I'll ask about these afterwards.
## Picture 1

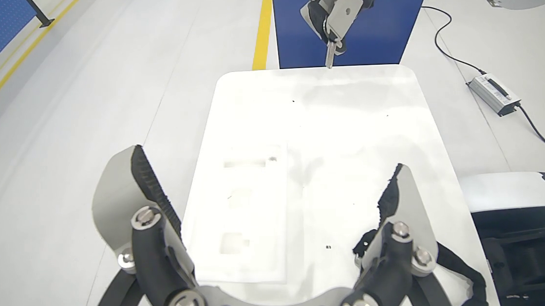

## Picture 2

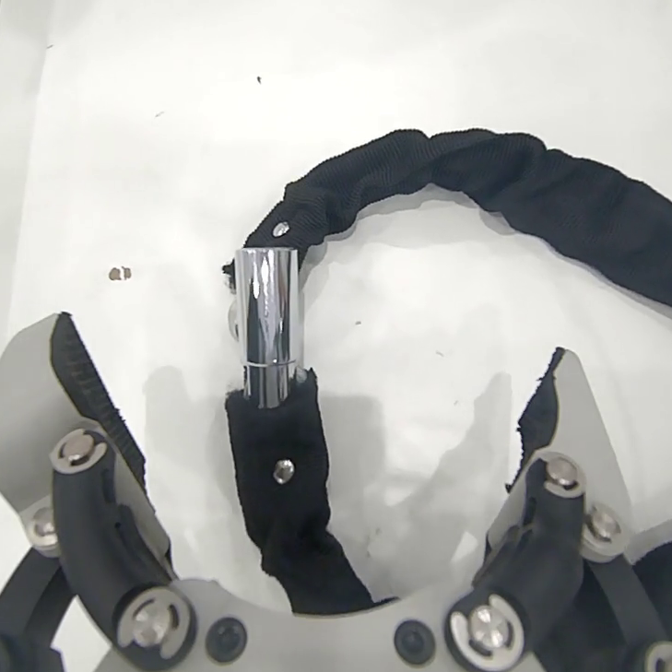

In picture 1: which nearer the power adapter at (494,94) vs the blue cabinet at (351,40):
the blue cabinet
